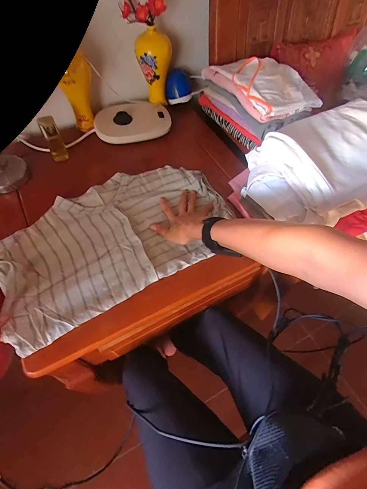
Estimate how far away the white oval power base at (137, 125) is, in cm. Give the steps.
Edges: (94, 128), (171, 117)
Real span: about 23.3 cm
Apparent span = sqrt((171 - 94)^2 + (128 - 117)^2) = 78 px
Focal length: about 270 px
Depth = focal length * real span / apparent span = 270 * 23.3 / 78 = 80.7 cm
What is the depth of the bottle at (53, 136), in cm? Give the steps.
Edges: (43, 116), (63, 161)
Real span: about 12.9 cm
Apparent span = sqrt((63 - 43)^2 + (161 - 116)^2) = 49 px
Depth = focal length * real span / apparent span = 270 * 12.9 / 49 = 71.1 cm
